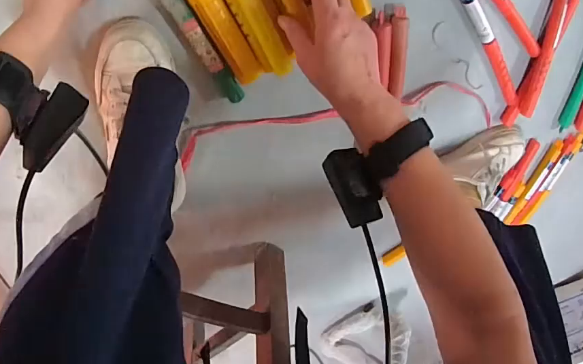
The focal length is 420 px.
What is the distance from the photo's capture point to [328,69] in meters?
0.333

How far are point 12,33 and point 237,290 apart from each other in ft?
1.690

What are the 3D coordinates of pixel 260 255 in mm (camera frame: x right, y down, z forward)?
(-45, 112, 634)

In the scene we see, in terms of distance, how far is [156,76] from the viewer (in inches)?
11.76

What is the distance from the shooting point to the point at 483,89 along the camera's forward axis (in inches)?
21.36

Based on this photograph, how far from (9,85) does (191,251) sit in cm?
44.6

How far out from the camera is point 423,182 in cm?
30.8

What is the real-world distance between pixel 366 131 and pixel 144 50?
0.229 meters

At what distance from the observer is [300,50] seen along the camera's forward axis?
34.6cm

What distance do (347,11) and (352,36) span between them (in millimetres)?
22

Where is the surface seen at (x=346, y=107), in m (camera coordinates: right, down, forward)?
(0.045, -0.059, 0.334)

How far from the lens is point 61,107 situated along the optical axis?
0.892 feet

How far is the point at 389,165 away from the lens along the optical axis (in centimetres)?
33.0

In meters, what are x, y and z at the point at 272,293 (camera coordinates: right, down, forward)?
(-0.023, 0.161, 0.590)

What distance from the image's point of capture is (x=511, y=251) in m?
0.475

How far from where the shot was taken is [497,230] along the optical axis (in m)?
0.501
